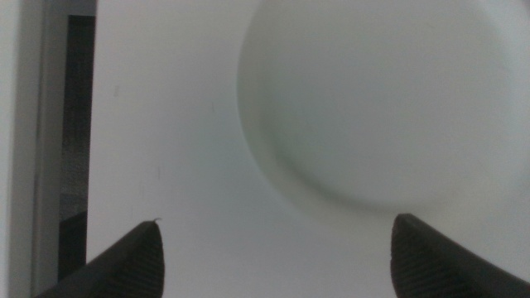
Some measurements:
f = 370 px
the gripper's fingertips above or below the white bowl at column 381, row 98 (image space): Below.
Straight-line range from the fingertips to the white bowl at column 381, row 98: 16 cm.
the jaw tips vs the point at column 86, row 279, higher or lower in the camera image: Higher.
